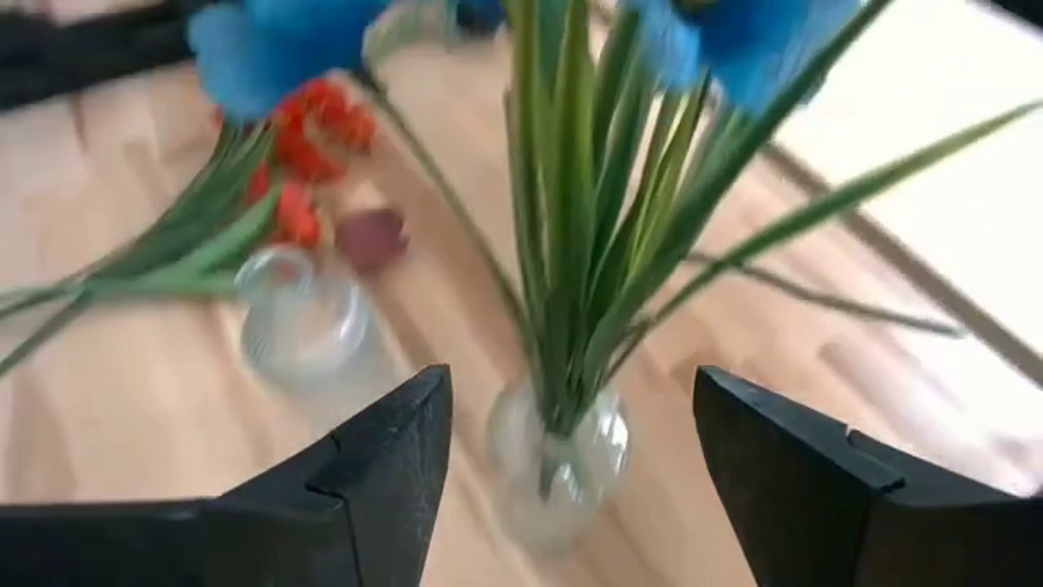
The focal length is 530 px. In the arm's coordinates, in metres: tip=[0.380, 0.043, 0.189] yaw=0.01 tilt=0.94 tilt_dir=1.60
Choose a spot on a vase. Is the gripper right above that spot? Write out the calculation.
Vase: at (559, 473)
Going straight down, the gripper lands at: (568, 485)
Error right in the image ≈ -0.003 m
Error up in the image ≈ 0.004 m
Image right, in the arm's axes = (cos(yaw), sin(yaw)) = (cos(0.01), sin(0.01)) = (1.000, 0.010)
Image up, in the arm's axes = (-sin(yaw), cos(yaw)) = (-0.010, 1.000)
Move = error right * image right + error up * image up = -0.003 * (1.000, 0.010) + 0.004 * (-0.010, 1.000) = (-0.003, 0.004) m
New position = tip + move = (0.380, 0.043) + (-0.003, 0.004) = (0.377, 0.047) m
Distance to move = sqrt((-0.003)^2 + 0.004^2) = 0.005 m
Lined up (within 0.02 m)? 0.005 < 0.02, so yes
